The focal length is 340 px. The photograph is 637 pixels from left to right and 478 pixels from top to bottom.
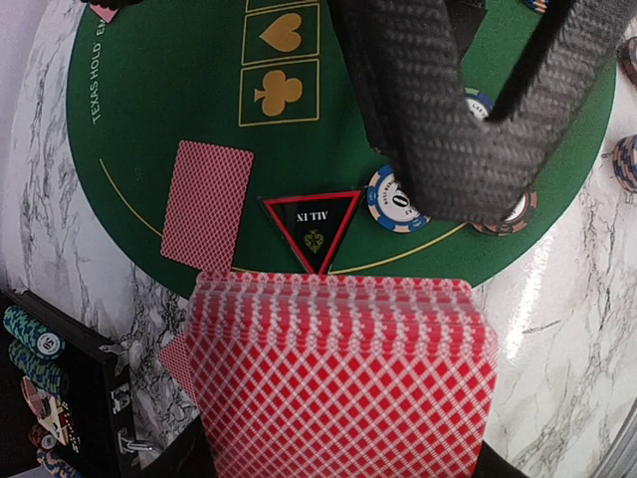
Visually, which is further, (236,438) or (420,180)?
(236,438)

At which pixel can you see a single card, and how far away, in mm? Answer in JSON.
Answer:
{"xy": [206, 205], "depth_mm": 223}

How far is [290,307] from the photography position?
0.200ft

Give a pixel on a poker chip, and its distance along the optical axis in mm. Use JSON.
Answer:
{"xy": [394, 200], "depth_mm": 183}

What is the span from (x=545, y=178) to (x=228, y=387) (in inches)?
7.99

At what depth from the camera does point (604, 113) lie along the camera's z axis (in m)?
0.156

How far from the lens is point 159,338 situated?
0.827 ft

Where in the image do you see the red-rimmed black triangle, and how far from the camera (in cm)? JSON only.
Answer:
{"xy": [312, 221], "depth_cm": 19.8}

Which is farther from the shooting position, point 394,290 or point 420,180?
point 394,290

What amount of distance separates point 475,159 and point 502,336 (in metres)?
0.193

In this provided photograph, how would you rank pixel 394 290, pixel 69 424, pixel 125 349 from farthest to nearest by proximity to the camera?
pixel 69 424, pixel 125 349, pixel 394 290

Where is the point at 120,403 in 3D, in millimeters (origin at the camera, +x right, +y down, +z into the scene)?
(-188, 146, 248)

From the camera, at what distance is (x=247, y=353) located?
0.202ft

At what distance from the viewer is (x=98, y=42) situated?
0.766ft

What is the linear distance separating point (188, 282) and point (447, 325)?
0.220 meters

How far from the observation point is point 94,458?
28.4cm

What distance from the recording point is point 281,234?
0.214m

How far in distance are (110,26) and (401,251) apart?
0.331m

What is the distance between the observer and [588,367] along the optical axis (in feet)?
0.588

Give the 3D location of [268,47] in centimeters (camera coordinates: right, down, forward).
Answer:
(-3.9, -13.6, 20.1)
